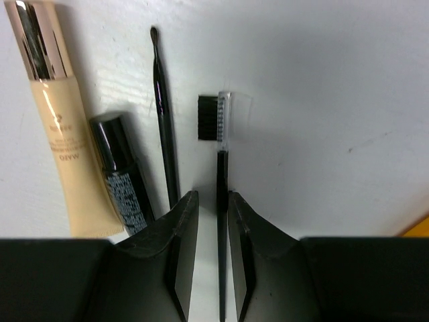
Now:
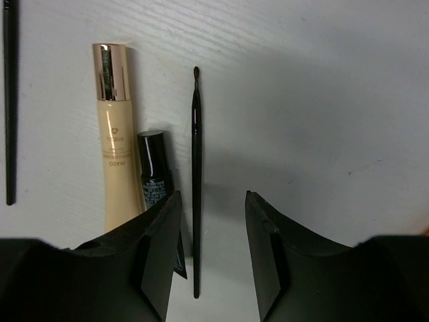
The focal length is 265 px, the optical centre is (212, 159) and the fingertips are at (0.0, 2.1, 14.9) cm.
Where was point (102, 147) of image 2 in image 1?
[48, 139]
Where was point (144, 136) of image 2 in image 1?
[97, 122]
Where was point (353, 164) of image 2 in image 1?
[355, 139]
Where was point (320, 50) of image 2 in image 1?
out of view
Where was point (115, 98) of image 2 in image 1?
[53, 75]
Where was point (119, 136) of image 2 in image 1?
[66, 124]
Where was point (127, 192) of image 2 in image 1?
[88, 189]
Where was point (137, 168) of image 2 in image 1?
[98, 159]
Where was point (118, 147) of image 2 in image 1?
[67, 138]
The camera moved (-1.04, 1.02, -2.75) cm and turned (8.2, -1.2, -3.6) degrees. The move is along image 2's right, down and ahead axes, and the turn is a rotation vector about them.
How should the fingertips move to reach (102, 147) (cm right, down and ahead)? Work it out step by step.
Match in image 1: (48, 139)
Lens distortion: small
Corrected for the turn = (48, 139) rotated by (-8.2, 1.2, 3.6) degrees = (56, 167)
Parallax in x = 56 - 102 = -46 px
Pixels from centre = 56 - 212 = -156 px
Depth = (focal length * move right - pixels from centre * move ahead) / parallax = (265 * (-1.04) - (-156) * (-2.75)) / (-46) = (-275.6 - 429) / (-46) = -704.6 / (-46) = 15.3 cm
Right of the camera = (x - centre x) * depth / focal length = (102 - 212) * 15.3 / 265 = -6.4 cm
Down from the camera = (y - centre y) * depth / focal length = (147 - 159) * 15.3 / 265 = -0.7 cm
From the fingertips = (right, down, depth) - fingertips = (-6.4, -0.7, 15.3) - (0.0, 2.1, 14.9) = (-6.4, -2.8, 0.4) cm
Between the fingers? no
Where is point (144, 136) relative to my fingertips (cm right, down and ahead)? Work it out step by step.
Match in image 1: (97, 122)
Lens distortion: small
Corrected for the turn = (97, 122) rotated by (-8.2, 1.2, 3.6) degrees = (106, 153)
Parallax in x = 106 - 144 = -38 px
Pixels from centre = 106 - 212 = -106 px
Depth = (focal length * move right - pixels from centre * move ahead) / parallax = (265 * (-1.04) - (-106) * (-2.75)) / (-38) = (-275.6 - 291.5) / (-38) = -567.1 / (-38) = 14.9 cm
Right of the camera = (x - centre x) * depth / focal length = (144 - 212) * 14.9 / 265 = -3.8 cm
Down from the camera = (y - centre y) * depth / focal length = (136 - 159) * 14.9 / 265 = -1.3 cm
From the fingertips = (right, down, depth) - fingertips = (-3.8, -1.3, 14.9) - (0.0, 2.1, 14.9) = (-3.8, -3.4, 0.0) cm
Between the fingers? no
